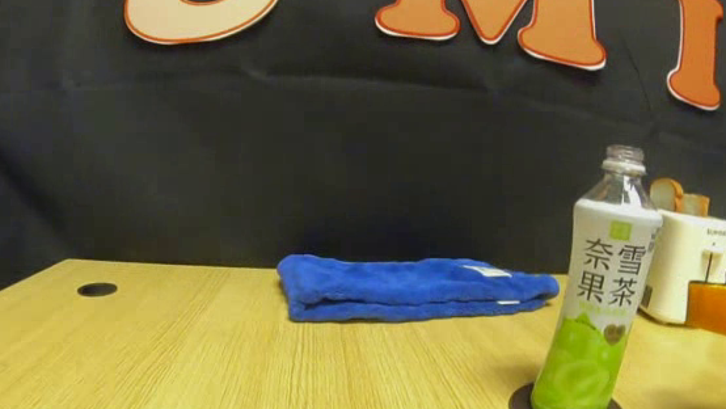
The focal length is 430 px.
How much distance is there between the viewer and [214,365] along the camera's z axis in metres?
0.346

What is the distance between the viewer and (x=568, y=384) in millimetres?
252

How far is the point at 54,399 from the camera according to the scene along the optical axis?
0.235m

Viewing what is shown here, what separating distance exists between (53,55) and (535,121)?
0.808m

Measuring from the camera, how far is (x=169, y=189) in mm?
608

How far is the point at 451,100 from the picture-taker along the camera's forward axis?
0.608 m

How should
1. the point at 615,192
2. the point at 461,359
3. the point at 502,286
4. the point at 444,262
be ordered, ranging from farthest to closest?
the point at 444,262 > the point at 502,286 > the point at 461,359 > the point at 615,192

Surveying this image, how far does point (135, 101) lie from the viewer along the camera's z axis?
564 mm

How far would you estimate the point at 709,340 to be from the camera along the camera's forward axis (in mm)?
387

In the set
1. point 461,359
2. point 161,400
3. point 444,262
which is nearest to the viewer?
point 161,400

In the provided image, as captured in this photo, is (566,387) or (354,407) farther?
(354,407)

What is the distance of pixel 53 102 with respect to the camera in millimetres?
538

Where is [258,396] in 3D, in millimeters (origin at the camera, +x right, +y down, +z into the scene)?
(-87, 175, 300)

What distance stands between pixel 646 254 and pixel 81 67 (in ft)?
2.530

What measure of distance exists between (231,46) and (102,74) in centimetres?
21.8

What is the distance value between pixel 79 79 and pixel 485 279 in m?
0.719

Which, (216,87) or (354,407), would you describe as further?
(216,87)

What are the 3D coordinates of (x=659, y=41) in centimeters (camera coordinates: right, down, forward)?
(50.0, -34.0, 53.5)

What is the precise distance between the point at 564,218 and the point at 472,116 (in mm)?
248

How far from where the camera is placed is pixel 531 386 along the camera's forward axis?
1.051 ft

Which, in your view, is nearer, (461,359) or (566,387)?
(566,387)

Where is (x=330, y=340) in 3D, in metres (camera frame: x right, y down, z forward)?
(-0.035, 0.163, 0.422)

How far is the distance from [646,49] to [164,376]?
33.13 inches
